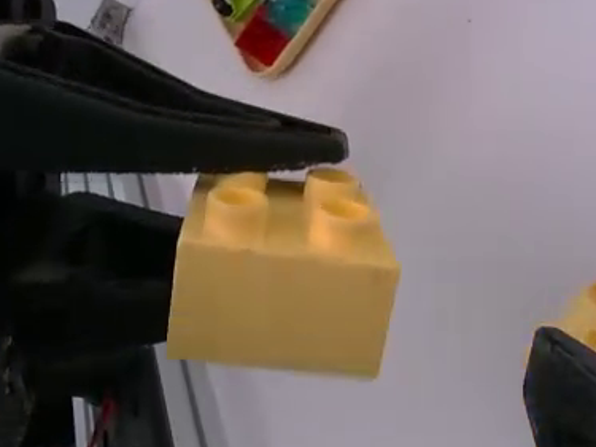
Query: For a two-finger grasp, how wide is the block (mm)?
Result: 33
